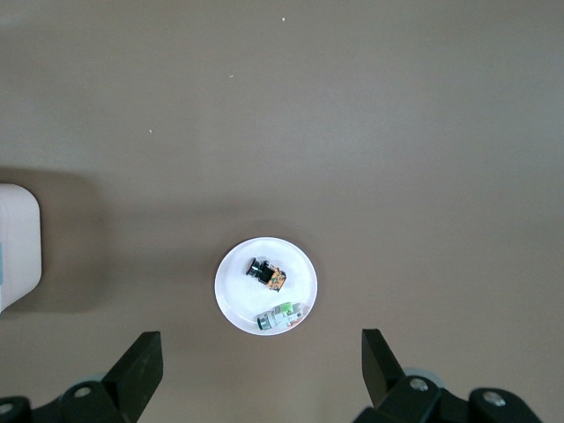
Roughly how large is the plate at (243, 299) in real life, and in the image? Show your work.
Actual size ≈ 18.5 cm
Edge pixels: (215, 286), (316, 286)
Size in pixels = 316 - 215 = 101 px
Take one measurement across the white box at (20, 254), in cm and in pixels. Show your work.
Actual size ≈ 18.1 cm
Edge pixels: (20, 187), (20, 297)
Size in pixels = 297 - 187 = 110 px
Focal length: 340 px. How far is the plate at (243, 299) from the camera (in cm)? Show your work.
Depth = focal length · actual size / size in pixels = 340 · 18.5 / 101 = 62.3 cm
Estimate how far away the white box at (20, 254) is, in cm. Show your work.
Depth = focal length · actual size / size in pixels = 340 · 18.1 / 110 = 55.9 cm
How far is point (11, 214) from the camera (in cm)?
51.0
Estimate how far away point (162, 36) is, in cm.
56.7
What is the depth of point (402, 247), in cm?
63.4
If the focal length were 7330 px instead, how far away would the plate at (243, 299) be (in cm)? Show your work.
Depth = focal length · actual size / size in pixels = 7330 · 18.5 / 101 = 1342.6 cm
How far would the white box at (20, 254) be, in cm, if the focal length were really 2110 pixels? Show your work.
Depth = focal length · actual size / size in pixels = 2110 · 18.1 / 110 = 347.2 cm
